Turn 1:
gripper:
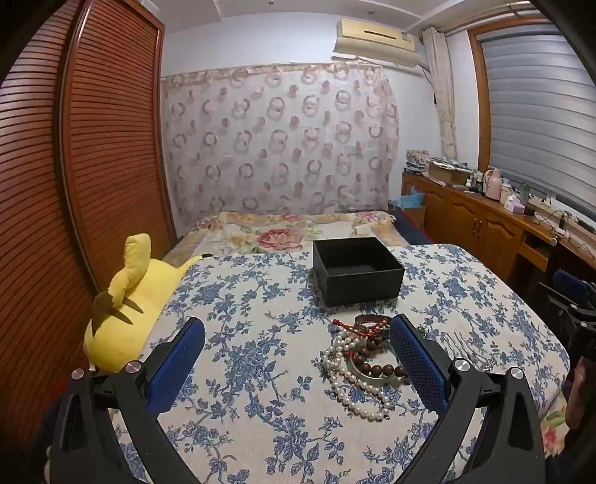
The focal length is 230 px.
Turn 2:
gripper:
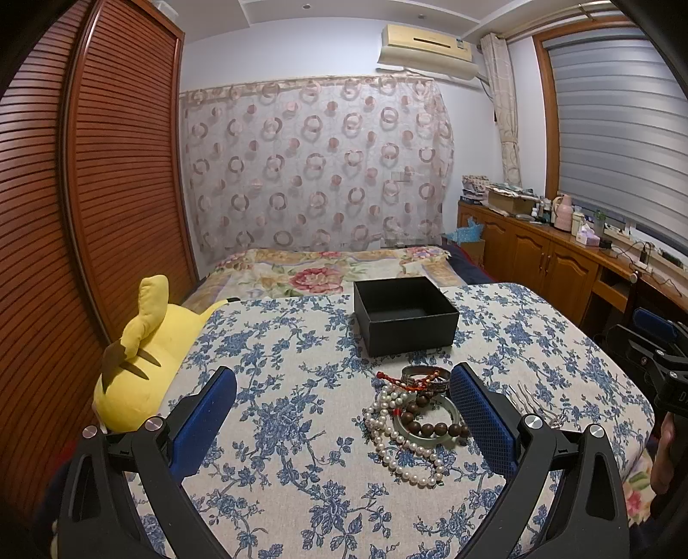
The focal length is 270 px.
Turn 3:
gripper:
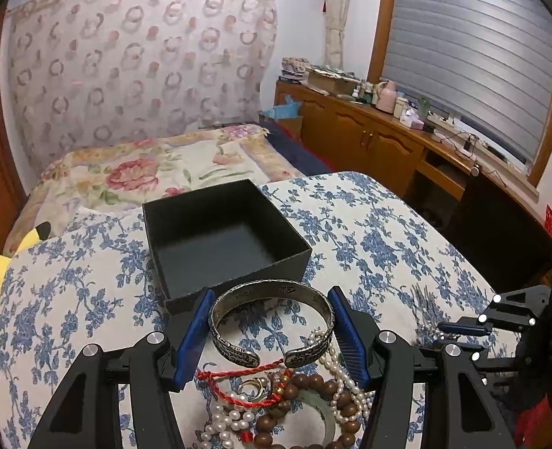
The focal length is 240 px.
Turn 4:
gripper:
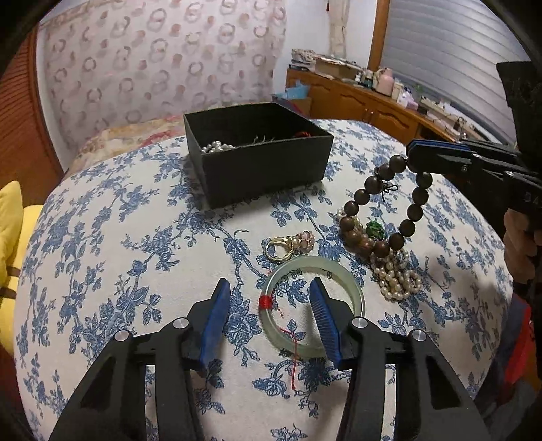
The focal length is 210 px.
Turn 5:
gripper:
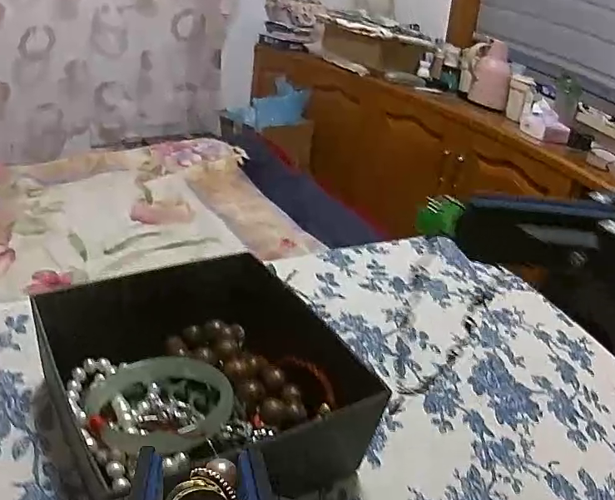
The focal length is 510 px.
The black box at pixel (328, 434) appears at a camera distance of 20.0 cm.
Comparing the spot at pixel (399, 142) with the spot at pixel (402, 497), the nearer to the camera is the spot at pixel (402, 497).
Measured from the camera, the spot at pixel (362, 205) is 188.2 cm away.
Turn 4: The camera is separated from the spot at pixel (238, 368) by 10.1 cm.
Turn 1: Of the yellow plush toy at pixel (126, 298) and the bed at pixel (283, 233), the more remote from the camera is the bed.
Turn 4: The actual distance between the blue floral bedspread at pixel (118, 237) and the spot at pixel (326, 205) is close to 20.3 cm.
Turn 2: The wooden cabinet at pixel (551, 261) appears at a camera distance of 120.9 cm.
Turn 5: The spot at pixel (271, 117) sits 193.4 cm from the camera.
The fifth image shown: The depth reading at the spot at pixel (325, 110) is 195.9 cm.
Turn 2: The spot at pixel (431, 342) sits 34.8 cm from the camera.
